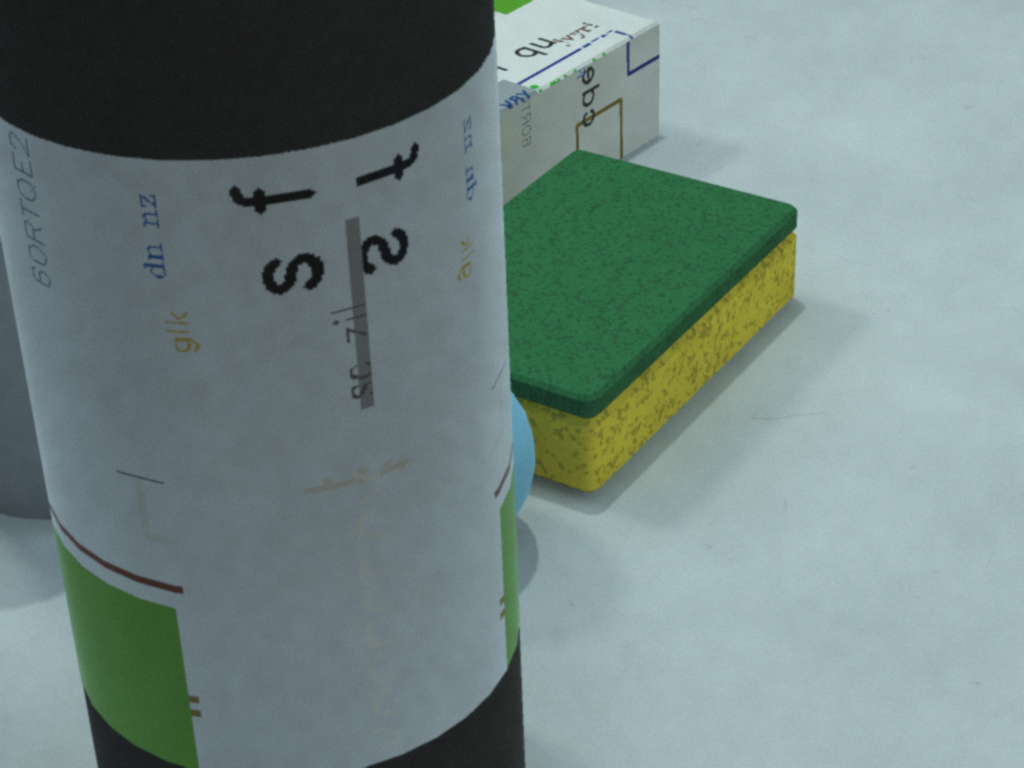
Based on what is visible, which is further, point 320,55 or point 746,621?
point 746,621

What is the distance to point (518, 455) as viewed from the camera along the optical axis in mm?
448

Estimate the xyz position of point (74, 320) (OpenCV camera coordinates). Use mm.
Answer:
(-62, -9, 316)

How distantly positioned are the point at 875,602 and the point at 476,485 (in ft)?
0.44

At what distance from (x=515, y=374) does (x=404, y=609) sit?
0.14 meters

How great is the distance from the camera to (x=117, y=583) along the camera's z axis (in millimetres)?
342

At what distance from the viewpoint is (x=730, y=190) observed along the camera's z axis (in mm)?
543

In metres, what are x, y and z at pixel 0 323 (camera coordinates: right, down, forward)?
(-0.103, -0.012, 0.448)

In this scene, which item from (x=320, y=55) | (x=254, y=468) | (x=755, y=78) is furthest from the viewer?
(x=755, y=78)

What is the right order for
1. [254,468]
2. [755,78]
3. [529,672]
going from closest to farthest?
[254,468], [529,672], [755,78]

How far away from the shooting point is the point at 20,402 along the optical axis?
1.513 ft

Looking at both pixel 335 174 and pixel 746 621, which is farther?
pixel 746 621

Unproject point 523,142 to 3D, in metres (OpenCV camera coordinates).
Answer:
(0.003, -0.062, 0.574)

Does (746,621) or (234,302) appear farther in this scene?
(746,621)

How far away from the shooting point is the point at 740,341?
526 millimetres

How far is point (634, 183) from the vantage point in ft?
1.80

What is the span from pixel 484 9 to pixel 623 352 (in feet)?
0.58

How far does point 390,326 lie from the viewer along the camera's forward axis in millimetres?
317

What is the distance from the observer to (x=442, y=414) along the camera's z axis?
0.33 m

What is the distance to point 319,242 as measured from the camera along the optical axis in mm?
304

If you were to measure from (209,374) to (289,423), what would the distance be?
0.54 inches

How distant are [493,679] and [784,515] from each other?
124 millimetres

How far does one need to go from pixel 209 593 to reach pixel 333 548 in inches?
0.80
